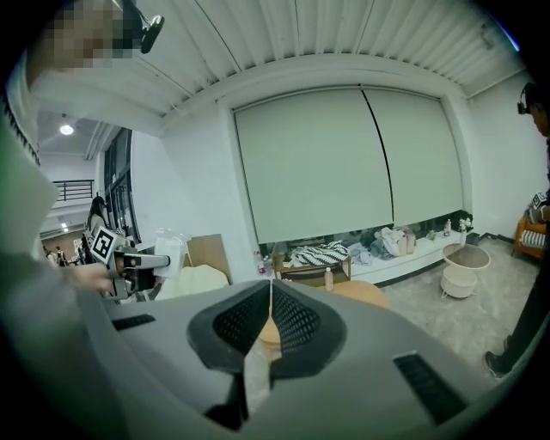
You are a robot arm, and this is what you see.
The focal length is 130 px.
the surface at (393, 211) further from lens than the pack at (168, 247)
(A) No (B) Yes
B
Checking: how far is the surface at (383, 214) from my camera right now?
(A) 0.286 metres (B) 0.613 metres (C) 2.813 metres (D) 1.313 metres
D
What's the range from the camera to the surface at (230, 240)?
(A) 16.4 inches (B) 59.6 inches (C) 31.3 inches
B
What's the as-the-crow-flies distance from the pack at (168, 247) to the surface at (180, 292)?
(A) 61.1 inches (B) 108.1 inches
A
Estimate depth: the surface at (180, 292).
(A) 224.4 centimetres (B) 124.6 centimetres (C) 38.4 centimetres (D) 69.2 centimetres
B
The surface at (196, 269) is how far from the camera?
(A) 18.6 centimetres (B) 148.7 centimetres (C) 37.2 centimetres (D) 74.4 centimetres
B
